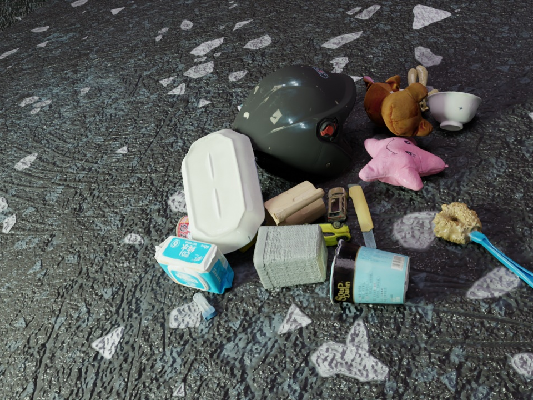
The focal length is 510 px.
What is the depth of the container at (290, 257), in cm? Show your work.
Opposite edges: (253, 256), (327, 256)
True span: about 13.3 cm
Apparent span = 327 - 253 = 74 px
Depth = focal length * true span / apparent span = 510 * 13.3 / 74 = 91.7 cm
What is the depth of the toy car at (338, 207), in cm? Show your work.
Opposite edges: (338, 187), (337, 221)
True span: about 7.0 cm
Apparent span = sqrt((338 - 337)^2 + (221 - 187)^2) = 34 px
Depth = focal length * true span / apparent span = 510 * 7.0 / 34 = 105.0 cm
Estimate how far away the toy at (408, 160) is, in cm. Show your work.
Opposite edges: (366, 151), (447, 166)
True span: about 17.0 cm
Apparent span = sqrt((447 - 366)^2 + (166 - 151)^2) = 82 px
Depth = focal length * true span / apparent span = 510 * 17.0 / 82 = 105.7 cm
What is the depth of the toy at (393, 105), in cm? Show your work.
Opposite edges: (365, 95), (427, 95)
True span: about 13.8 cm
Apparent span = 427 - 365 = 62 px
Depth = focal length * true span / apparent span = 510 * 13.8 / 62 = 113.5 cm
